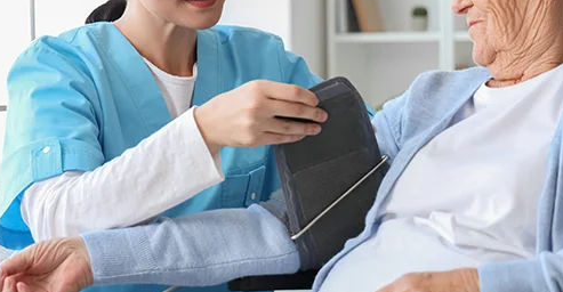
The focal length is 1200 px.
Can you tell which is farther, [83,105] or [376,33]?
[376,33]

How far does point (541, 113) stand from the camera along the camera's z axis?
61.6 inches

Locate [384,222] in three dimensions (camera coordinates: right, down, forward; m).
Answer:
(0.14, 0.10, 1.61)

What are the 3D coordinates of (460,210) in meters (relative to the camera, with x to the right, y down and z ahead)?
(0.23, 0.08, 1.52)

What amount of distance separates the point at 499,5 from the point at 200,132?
0.45 metres

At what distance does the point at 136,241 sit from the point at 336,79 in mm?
356

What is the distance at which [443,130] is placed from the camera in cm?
166

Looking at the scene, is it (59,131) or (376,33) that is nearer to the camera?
(59,131)

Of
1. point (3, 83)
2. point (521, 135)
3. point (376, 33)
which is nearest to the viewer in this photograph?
point (521, 135)

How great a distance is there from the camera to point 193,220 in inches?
66.8

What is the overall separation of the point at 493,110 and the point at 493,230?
0.68ft

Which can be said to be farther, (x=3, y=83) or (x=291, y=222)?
(x=3, y=83)

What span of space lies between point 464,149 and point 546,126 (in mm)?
114

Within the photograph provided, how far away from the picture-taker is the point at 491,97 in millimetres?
1647

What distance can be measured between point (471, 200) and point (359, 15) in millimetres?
2750

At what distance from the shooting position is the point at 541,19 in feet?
5.32

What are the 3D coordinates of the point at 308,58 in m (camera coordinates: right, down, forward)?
(0.09, -0.30, 4.15)

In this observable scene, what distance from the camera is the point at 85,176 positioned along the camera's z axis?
64.8 inches

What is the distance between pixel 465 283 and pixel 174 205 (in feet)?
1.78

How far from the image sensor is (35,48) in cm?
181

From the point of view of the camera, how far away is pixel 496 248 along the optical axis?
147 centimetres

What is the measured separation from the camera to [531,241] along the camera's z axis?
4.82 feet

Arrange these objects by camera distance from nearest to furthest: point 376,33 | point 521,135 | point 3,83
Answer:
point 521,135
point 3,83
point 376,33
